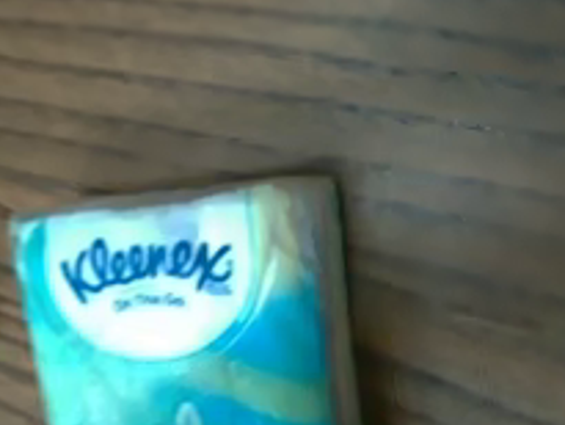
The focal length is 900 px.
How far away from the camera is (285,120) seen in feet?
0.520

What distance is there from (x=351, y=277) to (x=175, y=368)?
1.55 inches

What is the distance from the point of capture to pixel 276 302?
131 millimetres

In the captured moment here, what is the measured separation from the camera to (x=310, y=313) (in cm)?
13.3

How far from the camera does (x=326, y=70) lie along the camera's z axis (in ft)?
0.509

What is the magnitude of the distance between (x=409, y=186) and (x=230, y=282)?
40 millimetres

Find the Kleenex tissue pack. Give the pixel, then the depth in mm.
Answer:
(199, 409), 134 mm

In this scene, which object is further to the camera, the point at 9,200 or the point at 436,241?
the point at 9,200

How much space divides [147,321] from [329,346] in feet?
0.094

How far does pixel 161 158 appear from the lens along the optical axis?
166 millimetres

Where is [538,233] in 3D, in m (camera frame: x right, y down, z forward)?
(0.041, 0.004, 0.149)

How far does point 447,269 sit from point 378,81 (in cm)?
3.4

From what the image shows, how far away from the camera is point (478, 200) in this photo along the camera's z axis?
15.1 cm

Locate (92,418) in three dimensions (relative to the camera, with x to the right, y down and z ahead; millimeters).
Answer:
(-31, 33, 140)

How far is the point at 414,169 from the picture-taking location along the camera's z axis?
153mm

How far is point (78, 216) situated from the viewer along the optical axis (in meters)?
0.139

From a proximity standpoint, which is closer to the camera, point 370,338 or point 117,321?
point 117,321

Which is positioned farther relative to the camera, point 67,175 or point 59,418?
point 67,175
